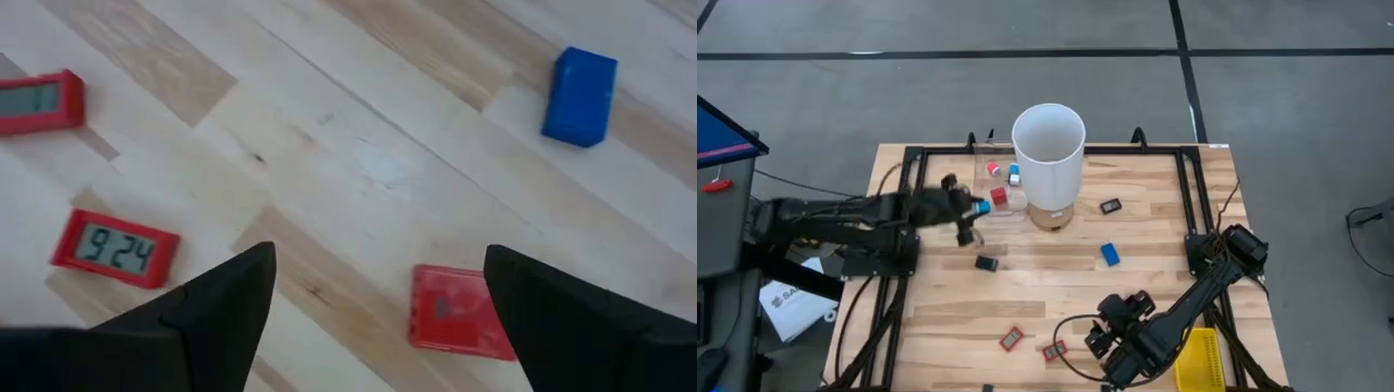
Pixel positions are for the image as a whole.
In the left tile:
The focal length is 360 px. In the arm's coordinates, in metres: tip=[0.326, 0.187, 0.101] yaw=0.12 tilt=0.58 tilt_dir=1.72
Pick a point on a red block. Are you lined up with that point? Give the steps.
Red block: pixel (459, 310)
Spot straight below the gripper: (370, 268)
Error right in the image ~ 0.047 m
Error up in the image ~ -0.024 m
Image right, in the arm's axes = (cos(yaw), sin(yaw)) = (cos(0.12), sin(0.12)) = (0.993, 0.120)
Image up, in the arm's axes = (-sin(yaw), cos(yaw)) = (-0.120, 0.993)
Move = error right * image right + error up * image up = 0.047 * (0.993, 0.120) + (-0.024) * (-0.120, 0.993) = (0.050, -0.018) m
New position = tip + move = (0.326, 0.187) + (0.050, -0.018) = (0.376, 0.169) m
Distance to move = sqrt(0.050**2 + (-0.018)**2) = 0.053 m
Lined up (within 0.02 m)? 0.053 >= 0.02, so no
